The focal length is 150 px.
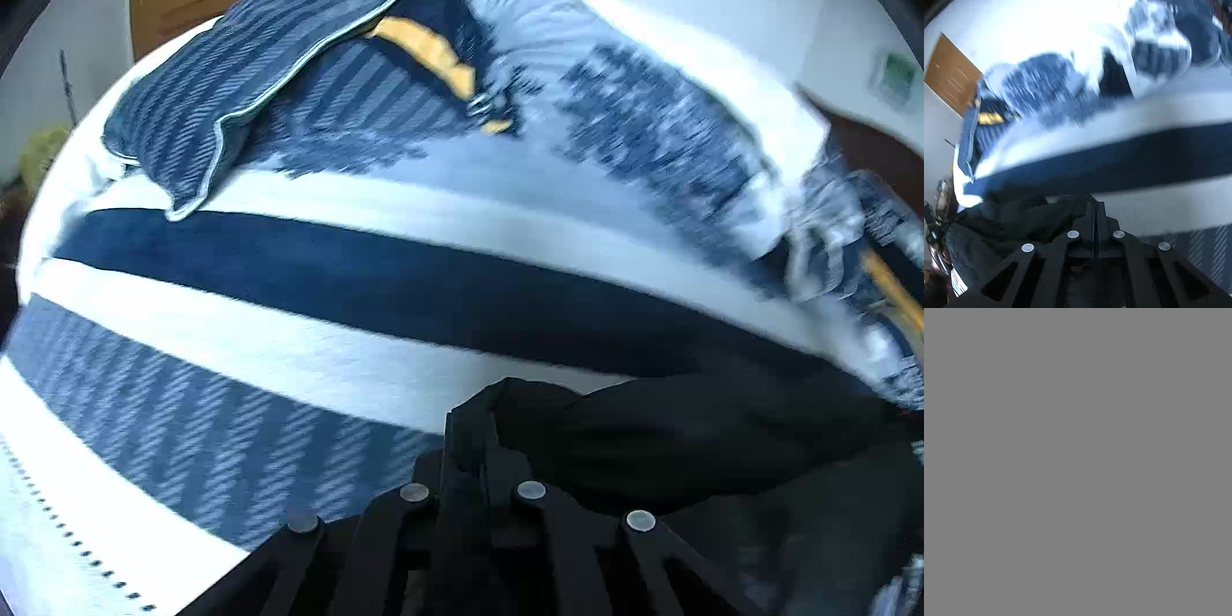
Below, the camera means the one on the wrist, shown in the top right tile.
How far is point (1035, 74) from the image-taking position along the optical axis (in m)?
0.399

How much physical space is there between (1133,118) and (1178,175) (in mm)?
137

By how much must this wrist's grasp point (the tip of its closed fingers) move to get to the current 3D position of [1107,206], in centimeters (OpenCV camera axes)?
(2.5, 2.4, 6.0)

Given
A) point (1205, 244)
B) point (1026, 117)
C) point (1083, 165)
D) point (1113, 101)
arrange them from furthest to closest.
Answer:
point (1026, 117) → point (1113, 101) → point (1083, 165) → point (1205, 244)

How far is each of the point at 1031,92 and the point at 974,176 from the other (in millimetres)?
563

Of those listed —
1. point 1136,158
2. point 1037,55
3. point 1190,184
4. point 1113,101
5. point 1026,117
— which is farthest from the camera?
point 1026,117

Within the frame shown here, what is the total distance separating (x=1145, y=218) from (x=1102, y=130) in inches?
7.00

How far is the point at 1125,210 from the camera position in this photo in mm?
168

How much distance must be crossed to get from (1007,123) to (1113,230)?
0.708 m

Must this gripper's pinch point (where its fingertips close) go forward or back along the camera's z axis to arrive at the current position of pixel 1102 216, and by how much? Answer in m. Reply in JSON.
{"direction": "back", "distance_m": 0.027}

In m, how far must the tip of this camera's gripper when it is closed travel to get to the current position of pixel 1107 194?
0.076

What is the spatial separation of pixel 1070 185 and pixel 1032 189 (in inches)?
3.89

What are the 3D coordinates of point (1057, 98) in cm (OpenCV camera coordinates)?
(-6.5, -17.3, 43.0)

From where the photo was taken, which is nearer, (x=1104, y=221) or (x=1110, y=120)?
(x=1104, y=221)

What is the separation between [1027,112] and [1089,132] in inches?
14.33

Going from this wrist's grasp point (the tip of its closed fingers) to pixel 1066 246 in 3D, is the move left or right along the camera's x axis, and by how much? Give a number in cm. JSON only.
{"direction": "left", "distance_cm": 2.2}

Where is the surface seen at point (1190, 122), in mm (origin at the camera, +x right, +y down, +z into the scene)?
(176, -56, 178)

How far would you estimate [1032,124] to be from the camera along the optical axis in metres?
0.481

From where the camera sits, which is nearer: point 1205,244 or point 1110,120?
point 1205,244

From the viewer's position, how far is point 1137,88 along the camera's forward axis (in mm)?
273

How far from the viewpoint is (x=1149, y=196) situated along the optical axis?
0.160m

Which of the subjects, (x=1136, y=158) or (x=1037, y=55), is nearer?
(x=1136, y=158)

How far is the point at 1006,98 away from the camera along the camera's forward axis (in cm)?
53.1

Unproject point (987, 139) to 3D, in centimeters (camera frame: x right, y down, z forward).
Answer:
(-47.9, -8.2, 65.2)

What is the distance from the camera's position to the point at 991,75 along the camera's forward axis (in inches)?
21.42

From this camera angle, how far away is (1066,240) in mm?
73

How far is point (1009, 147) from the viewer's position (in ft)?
1.624
